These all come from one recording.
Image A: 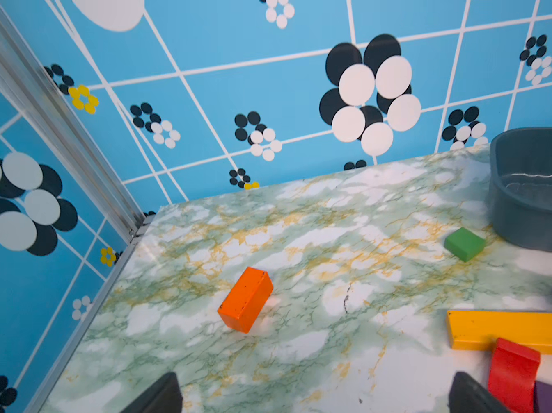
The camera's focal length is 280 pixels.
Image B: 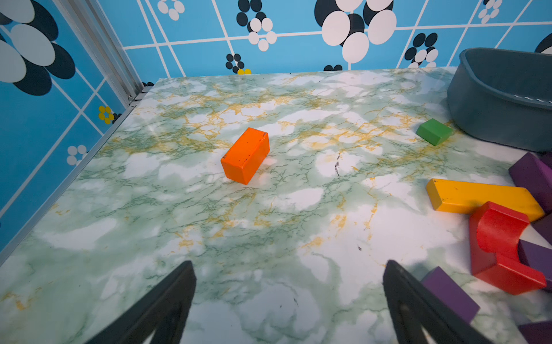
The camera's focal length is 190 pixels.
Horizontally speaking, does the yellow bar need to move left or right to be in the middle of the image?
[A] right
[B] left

B

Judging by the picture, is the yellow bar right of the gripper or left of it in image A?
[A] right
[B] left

A

